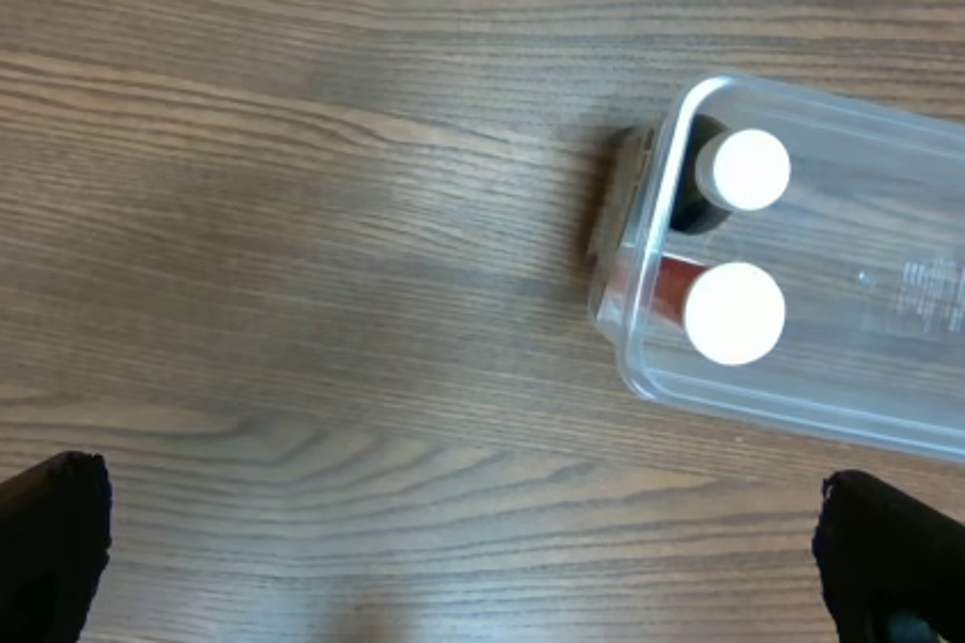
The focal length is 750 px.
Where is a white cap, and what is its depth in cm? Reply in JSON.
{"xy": [735, 314], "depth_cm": 24.8}
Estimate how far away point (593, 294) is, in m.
0.39
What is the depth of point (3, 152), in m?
0.35
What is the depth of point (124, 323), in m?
0.36
